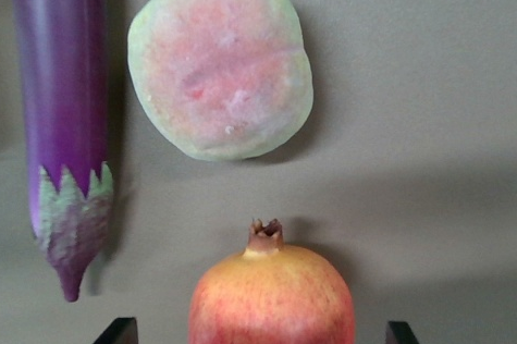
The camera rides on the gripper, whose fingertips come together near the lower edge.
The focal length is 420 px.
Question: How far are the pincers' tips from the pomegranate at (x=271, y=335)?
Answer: 0.5 cm

